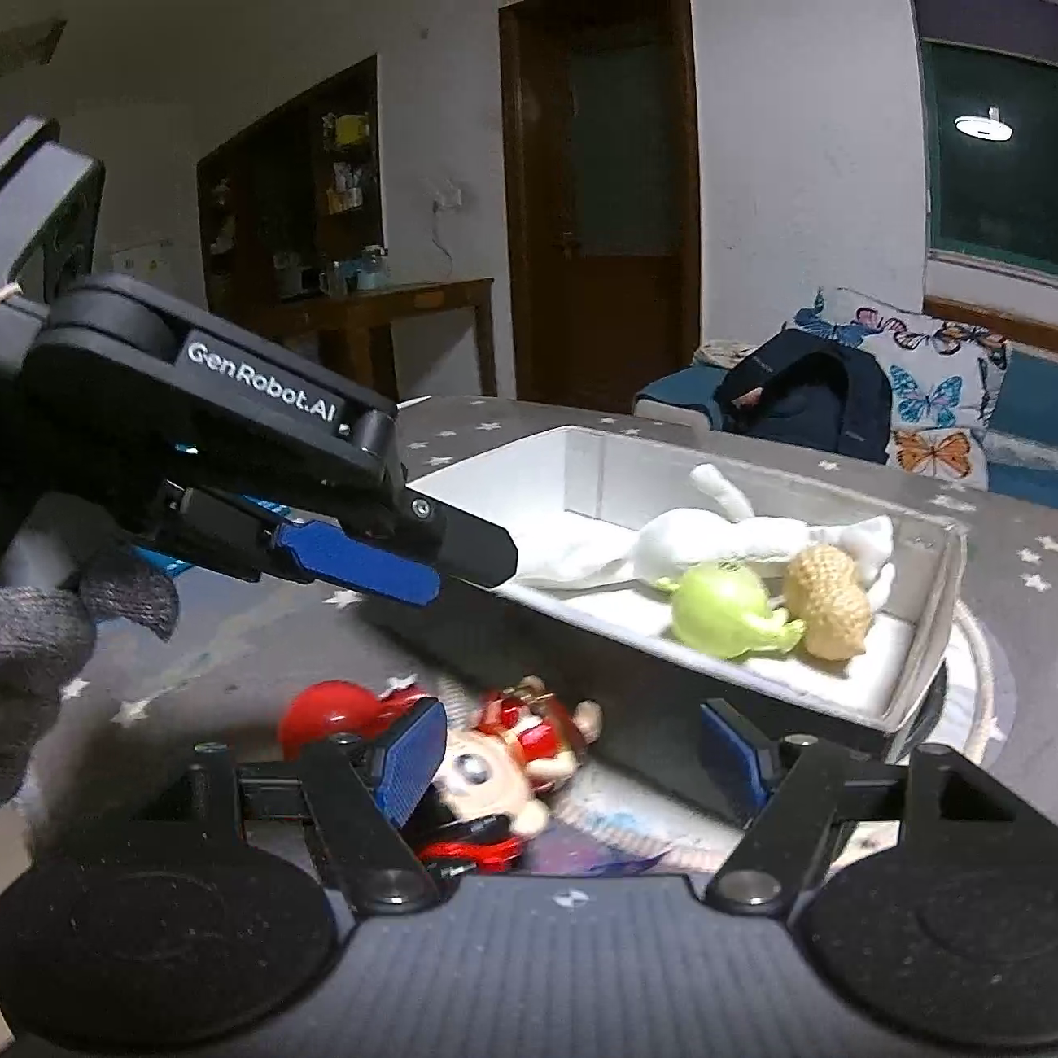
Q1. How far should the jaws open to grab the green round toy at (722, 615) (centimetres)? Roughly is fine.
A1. 4

